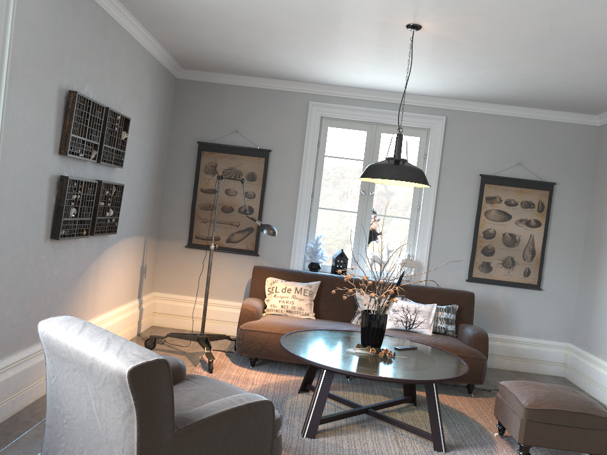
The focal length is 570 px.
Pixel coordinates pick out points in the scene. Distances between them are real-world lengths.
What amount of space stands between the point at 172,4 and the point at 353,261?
318cm

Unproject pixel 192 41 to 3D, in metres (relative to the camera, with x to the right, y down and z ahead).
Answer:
(-0.96, -1.60, 4.91)

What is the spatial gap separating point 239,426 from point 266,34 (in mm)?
3137

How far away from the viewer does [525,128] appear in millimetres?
5935

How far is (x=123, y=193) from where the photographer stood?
4.88 m

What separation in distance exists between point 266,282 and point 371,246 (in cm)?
132

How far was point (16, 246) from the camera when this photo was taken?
10.7ft

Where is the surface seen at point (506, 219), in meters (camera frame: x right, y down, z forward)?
(2.12, -0.09, 5.92)

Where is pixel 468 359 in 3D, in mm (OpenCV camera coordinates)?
(1366, 1098, 4691)

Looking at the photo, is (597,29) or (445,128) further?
(445,128)

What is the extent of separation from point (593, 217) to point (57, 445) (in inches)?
210

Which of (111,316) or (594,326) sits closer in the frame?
(111,316)

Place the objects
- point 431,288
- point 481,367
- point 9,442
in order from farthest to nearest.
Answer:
point 431,288
point 481,367
point 9,442

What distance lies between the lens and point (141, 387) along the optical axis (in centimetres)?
203

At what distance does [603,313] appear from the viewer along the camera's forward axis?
5.37 meters

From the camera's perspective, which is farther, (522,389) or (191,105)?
(191,105)

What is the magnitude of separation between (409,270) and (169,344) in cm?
250

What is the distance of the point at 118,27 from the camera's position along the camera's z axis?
14.3 feet

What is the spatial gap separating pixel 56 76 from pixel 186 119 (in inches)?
103

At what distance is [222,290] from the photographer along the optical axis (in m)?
6.08

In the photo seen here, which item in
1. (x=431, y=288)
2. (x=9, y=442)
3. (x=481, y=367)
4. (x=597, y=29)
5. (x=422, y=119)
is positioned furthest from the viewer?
(x=422, y=119)

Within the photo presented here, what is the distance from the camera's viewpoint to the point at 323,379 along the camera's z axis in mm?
3561

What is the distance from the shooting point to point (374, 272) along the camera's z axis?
6.06m
